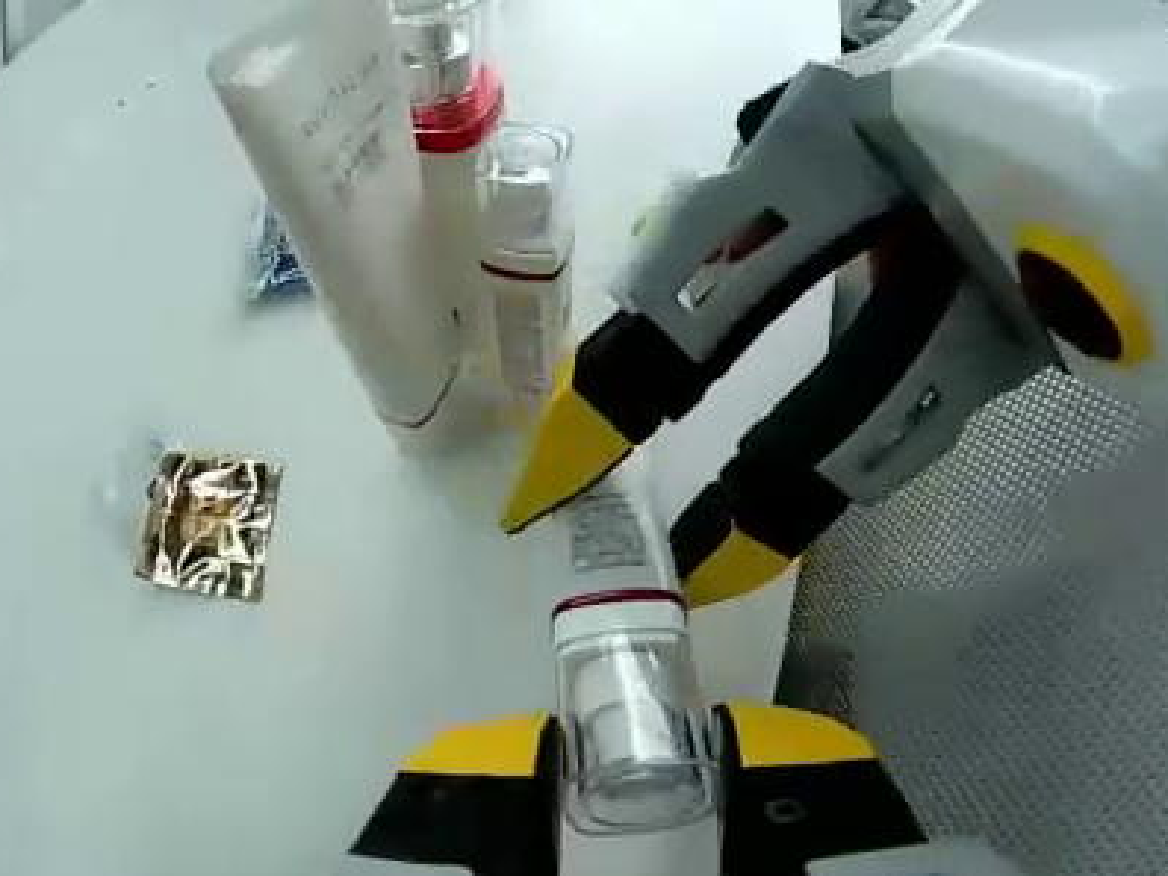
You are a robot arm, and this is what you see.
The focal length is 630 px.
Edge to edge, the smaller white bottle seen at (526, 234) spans 0.028 metres.
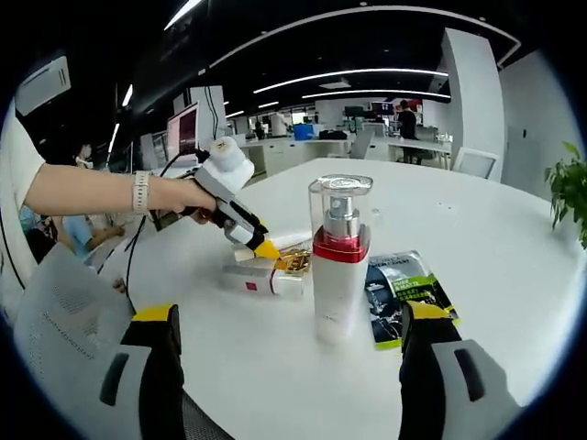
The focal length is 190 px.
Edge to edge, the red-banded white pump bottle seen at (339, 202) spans 0.039 metres.
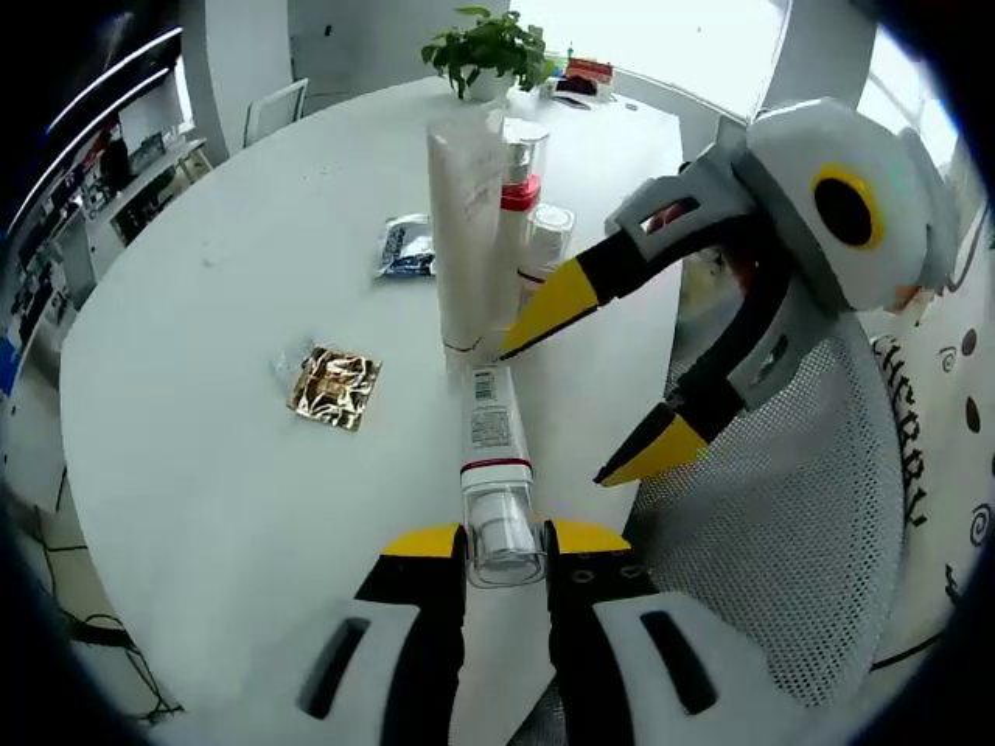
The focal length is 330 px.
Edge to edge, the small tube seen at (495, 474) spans 0.026 metres.
